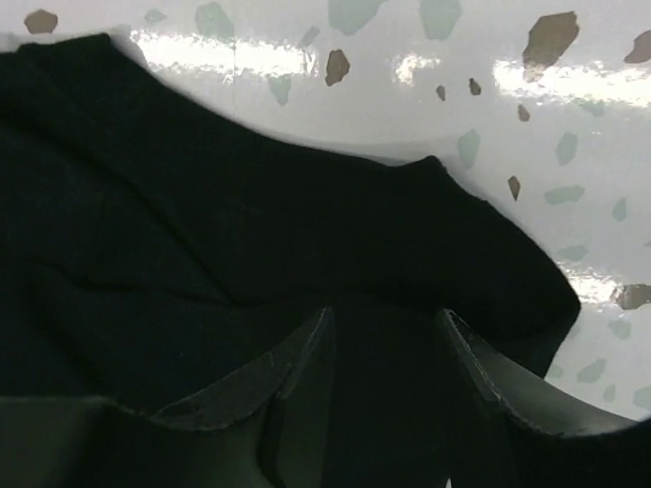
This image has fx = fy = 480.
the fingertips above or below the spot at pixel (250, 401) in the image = above
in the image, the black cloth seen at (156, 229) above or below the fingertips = above
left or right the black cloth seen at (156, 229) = left
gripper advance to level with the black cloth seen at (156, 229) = 2 inches
